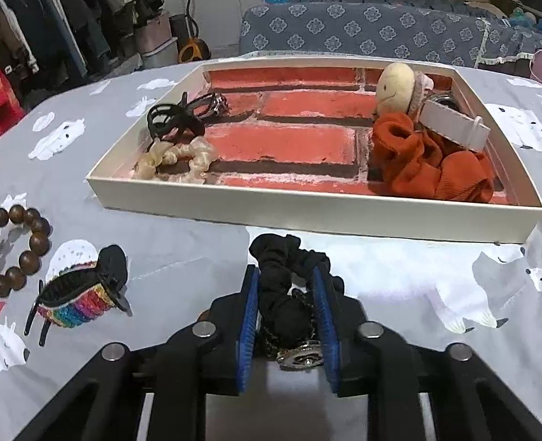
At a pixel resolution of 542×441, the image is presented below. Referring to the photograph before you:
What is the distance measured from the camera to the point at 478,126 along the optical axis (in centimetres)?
15.7

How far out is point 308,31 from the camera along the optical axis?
3.944 ft

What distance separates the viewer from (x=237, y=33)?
2.944 m

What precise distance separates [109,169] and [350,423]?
0.811 feet

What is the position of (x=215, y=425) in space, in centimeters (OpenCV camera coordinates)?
(-2.6, 9.4, 11.1)

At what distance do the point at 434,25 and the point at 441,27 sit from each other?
0.036 meters

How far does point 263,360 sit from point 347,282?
61mm

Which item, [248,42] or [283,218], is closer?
[283,218]

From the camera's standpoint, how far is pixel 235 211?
0.607 feet

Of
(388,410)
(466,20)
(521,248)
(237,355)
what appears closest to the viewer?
(388,410)

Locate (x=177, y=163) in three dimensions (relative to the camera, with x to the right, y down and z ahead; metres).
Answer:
(-0.071, -0.043, 0.216)

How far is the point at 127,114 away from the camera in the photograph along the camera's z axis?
354mm

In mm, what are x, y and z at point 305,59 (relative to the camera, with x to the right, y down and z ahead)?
(41, -193, 320)

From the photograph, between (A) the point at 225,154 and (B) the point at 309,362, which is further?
(A) the point at 225,154

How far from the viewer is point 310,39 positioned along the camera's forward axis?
1229 millimetres

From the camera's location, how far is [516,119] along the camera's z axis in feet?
0.795

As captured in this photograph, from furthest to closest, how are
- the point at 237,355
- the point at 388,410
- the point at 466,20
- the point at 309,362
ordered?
1. the point at 466,20
2. the point at 309,362
3. the point at 237,355
4. the point at 388,410

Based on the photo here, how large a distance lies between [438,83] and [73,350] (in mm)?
431

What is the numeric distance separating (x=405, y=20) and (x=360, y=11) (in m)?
0.225

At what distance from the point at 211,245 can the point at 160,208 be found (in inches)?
1.99

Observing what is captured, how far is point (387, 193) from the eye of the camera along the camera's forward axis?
0.634 feet

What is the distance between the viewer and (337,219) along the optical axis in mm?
168

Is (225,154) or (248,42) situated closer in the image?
(225,154)
